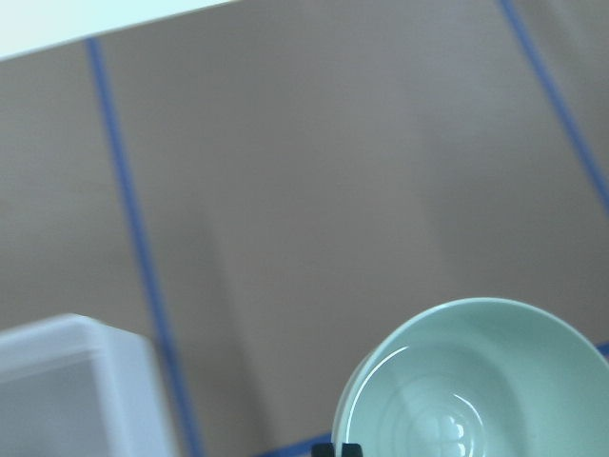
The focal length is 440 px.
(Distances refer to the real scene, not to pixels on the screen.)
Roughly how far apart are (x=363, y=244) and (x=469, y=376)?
0.562 feet

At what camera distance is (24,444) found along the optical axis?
1.134 feet

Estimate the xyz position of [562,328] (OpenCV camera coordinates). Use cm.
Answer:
(11.7, 4.4, 20.0)

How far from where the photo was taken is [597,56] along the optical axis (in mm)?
415

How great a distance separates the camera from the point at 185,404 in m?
0.352

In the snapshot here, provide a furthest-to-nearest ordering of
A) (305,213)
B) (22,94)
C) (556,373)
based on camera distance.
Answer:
(22,94), (305,213), (556,373)

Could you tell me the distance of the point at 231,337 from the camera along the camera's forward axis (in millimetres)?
363

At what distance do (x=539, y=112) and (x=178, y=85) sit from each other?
335 mm

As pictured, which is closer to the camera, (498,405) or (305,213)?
(498,405)

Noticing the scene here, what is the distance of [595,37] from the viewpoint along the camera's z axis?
42.0 centimetres

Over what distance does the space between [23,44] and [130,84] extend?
0.398ft

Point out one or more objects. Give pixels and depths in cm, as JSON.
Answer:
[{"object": "pale green bowl", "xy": [476, 382], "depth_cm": 22.3}, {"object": "translucent box", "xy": [57, 382], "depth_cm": 35.5}]

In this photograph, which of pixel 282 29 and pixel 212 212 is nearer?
pixel 212 212

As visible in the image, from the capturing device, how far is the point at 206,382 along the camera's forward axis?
355 millimetres

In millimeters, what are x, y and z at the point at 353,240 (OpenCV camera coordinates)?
(42, 8, 380)

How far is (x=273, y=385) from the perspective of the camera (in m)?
0.354

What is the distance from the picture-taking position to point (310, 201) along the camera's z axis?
38.9 cm

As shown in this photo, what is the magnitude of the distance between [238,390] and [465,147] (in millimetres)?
287
